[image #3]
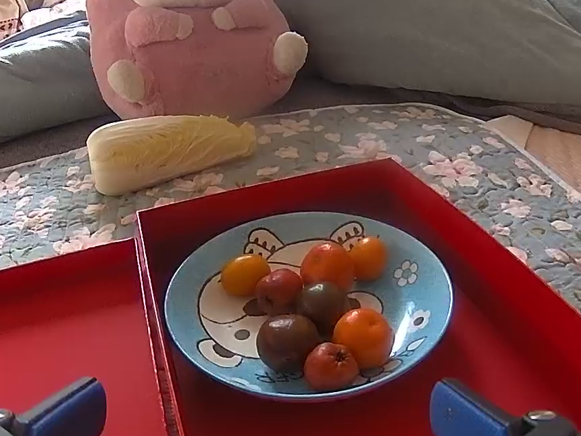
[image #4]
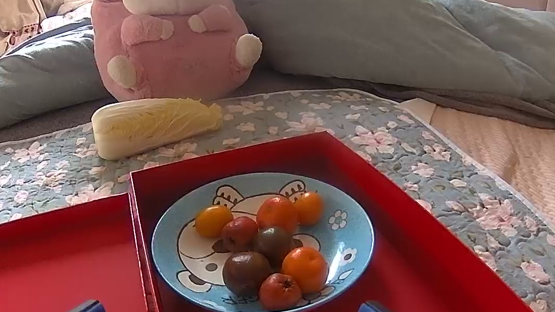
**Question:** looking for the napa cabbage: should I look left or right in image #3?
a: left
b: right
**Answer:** a

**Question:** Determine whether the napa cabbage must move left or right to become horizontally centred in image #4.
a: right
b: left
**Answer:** a

